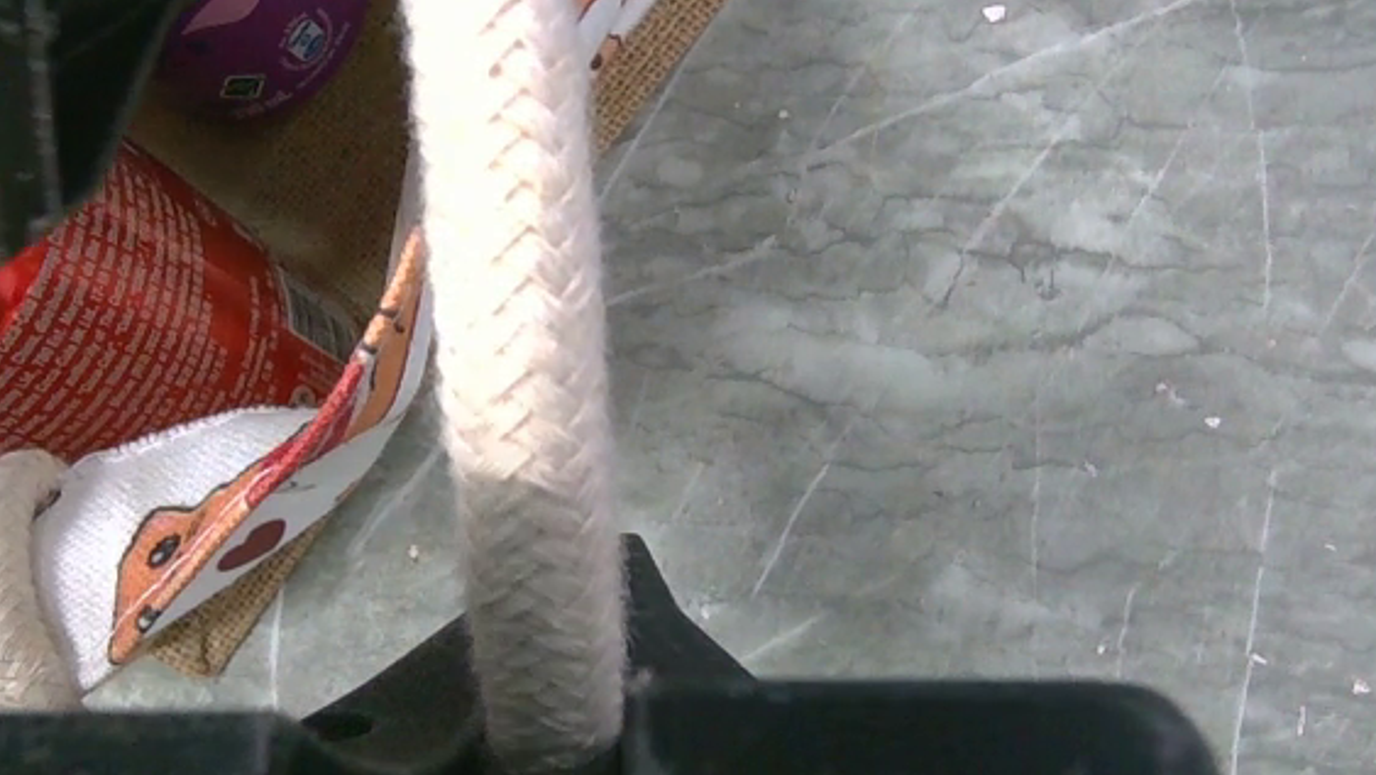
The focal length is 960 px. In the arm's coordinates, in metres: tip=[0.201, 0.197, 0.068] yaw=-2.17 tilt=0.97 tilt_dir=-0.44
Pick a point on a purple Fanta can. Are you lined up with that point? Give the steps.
Purple Fanta can: at (277, 25)
Spot straight below the gripper: (678, 532)
Error right in the picture ~ -0.082 m
Error up in the picture ~ 0.108 m
Picture right, in the arm's axes = (cos(yaw), sin(yaw)) = (cos(-2.17), sin(-2.17)) = (-0.564, -0.826)
Picture up, in the arm's axes = (-sin(yaw), cos(yaw)) = (0.826, -0.564)
Move = error right * picture right + error up * picture up = -0.082 * (-0.564, -0.826) + 0.108 * (0.826, -0.564) = (0.135, 0.007) m
Target = tip + move = (0.201, 0.197) + (0.135, 0.007) = (0.336, 0.204) m
Length of the move = sqrt(0.135**2 + 0.007**2) = 0.135 m
Lined up (within 0.02 m)? 0.135 >= 0.02, so no
